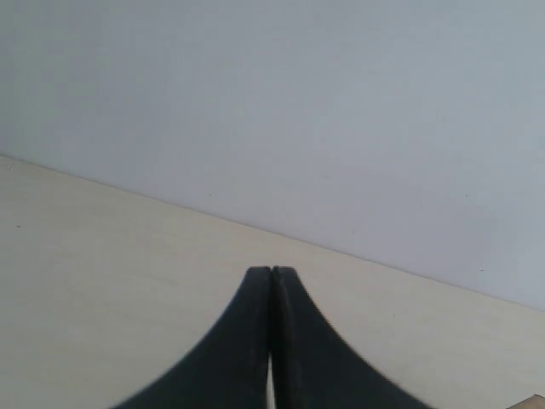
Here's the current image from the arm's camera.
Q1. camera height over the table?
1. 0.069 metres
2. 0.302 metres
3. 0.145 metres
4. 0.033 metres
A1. 2

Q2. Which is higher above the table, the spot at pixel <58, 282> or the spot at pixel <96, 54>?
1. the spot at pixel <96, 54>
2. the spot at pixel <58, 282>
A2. 1

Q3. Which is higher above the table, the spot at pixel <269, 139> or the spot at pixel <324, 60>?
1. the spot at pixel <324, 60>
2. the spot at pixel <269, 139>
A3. 1

